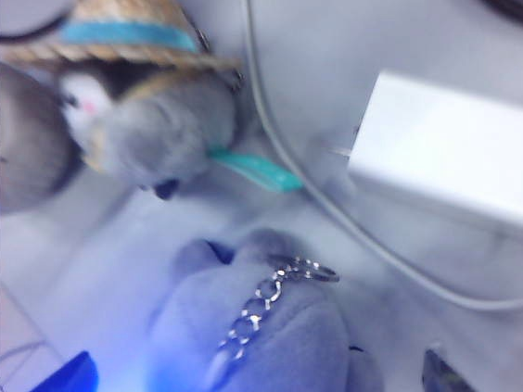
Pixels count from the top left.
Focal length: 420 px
For the TCP to aim directly at the octopus at <273, 360>, the required in-plane correction is 3 millimeters right and 10 millimeters down.
From where the picture was taken, the octopus at <273, 360> is about 106 millimeters away.
